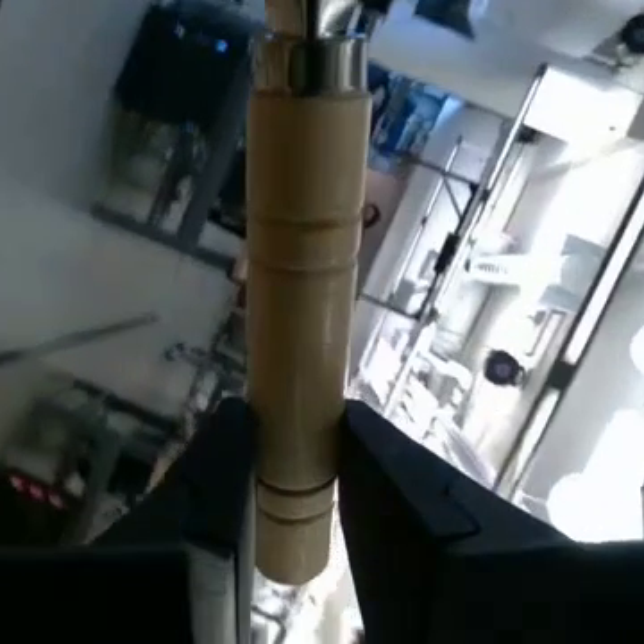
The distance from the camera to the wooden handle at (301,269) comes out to 3.3 inches.
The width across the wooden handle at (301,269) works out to 0.6 inches.
